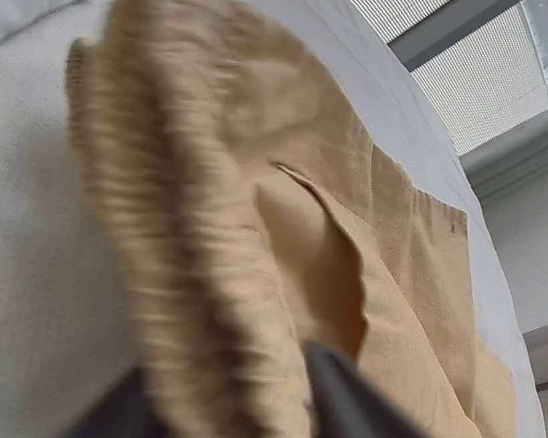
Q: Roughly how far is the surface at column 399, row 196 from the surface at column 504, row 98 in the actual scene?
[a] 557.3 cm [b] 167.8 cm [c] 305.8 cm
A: b
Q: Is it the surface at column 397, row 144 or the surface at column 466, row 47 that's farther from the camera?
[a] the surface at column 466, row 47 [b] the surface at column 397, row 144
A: a
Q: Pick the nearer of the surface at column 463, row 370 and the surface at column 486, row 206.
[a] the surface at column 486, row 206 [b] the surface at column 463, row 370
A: b
